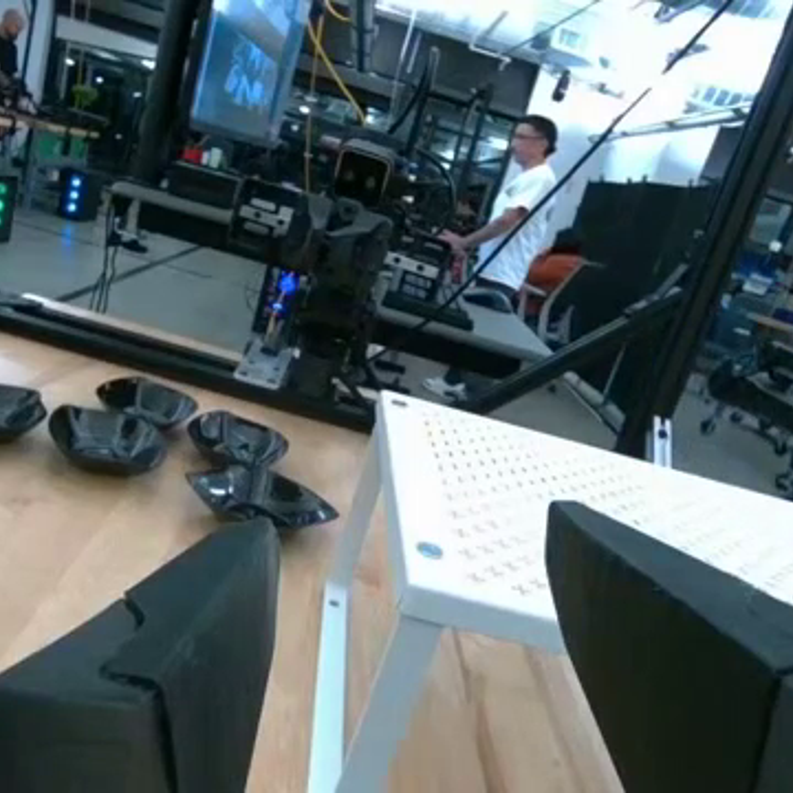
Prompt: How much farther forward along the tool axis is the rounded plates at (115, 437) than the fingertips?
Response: 38.6 centimeters.

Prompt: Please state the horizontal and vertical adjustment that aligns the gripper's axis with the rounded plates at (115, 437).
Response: Left 17.6 centimeters, down 14.5 centimeters.

